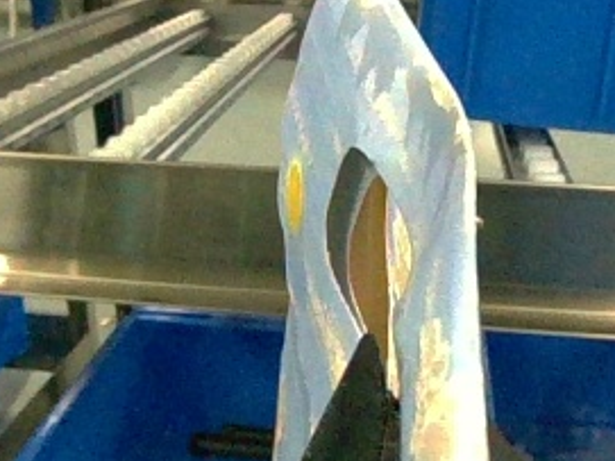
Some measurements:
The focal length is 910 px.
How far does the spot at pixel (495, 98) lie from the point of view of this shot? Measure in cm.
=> 67.1
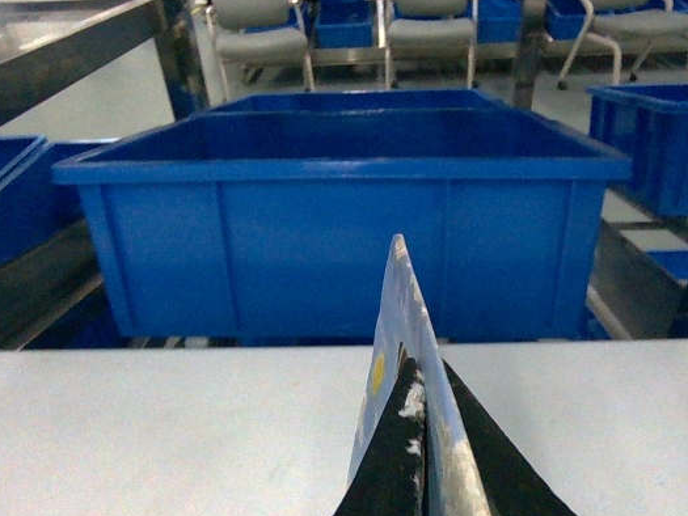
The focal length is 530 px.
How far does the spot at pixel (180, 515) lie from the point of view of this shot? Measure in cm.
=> 30.9
